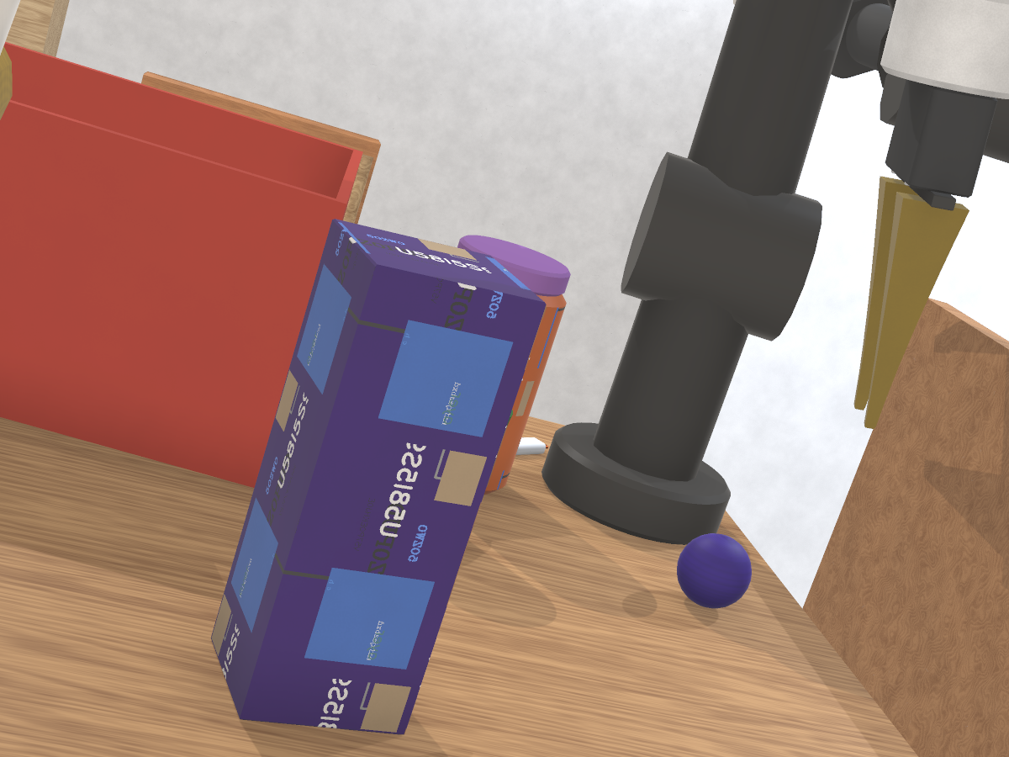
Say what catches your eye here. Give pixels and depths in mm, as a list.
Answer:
- box (372, 479): 635 mm

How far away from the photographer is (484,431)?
0.645 metres

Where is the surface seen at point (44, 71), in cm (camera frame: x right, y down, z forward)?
(-29.3, -19.6, 102.2)

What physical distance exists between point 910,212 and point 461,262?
24.2 centimetres

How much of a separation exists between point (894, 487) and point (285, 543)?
0.702 meters

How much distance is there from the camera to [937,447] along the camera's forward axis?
1181 mm

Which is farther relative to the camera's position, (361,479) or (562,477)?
(562,477)

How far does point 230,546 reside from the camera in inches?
32.08

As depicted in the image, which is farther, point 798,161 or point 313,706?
point 798,161

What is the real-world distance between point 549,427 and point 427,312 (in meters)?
0.589

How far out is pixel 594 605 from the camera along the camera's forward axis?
35.12 inches

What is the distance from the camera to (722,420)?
2213 millimetres

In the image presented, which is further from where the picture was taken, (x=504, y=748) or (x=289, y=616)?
(x=504, y=748)

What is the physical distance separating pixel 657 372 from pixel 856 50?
286 mm

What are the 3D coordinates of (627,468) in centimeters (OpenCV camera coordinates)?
(8.0, 5.8, 103.8)

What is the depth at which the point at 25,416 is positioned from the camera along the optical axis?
0.883 metres

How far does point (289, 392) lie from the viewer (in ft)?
2.206

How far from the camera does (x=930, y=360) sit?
1.221 meters
